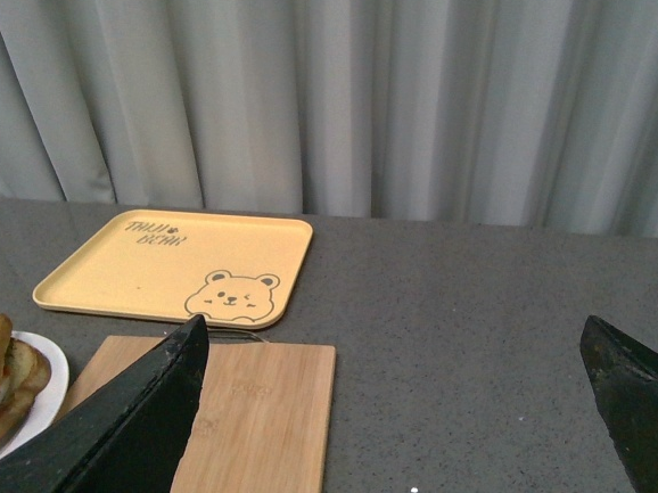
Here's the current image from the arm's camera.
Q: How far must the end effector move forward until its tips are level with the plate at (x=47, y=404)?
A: 18.3 cm from the fingertips.
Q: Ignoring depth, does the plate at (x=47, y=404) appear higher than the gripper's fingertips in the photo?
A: No.
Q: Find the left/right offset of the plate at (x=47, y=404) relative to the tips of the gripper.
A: Looks like 27.0 cm to the left.
